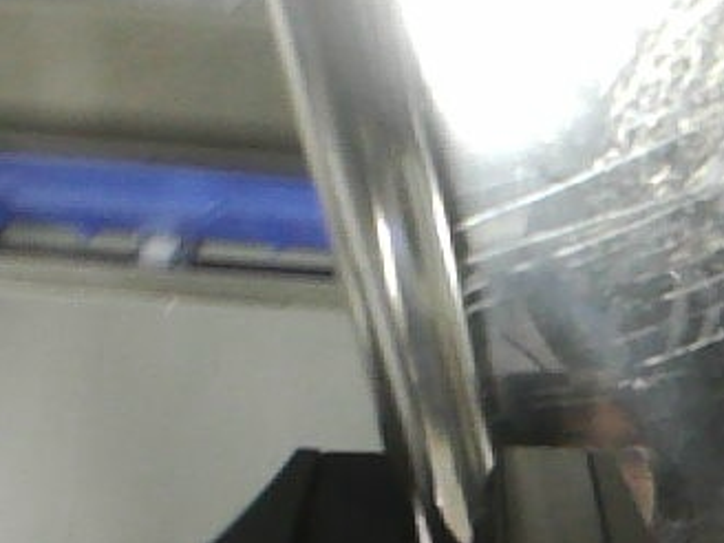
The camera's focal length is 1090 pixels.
Q: What depth would a depth sensor at the camera report for pixel x=104, y=506?
[a] 114 cm [b] 64 cm
A: a
Q: What's the z-distance of pixel x=349, y=460 from the camera?
[a] 33 cm [b] 11 cm [c] 19 cm
A: b
Q: Find the depth of pixel x=711, y=252.
[a] 31 cm [b] 7 cm [c] 15 cm
A: c
Q: Does pixel x=650, y=157 lie farther from the camera than pixel x=27, y=367?
[a] Yes [b] No
A: b
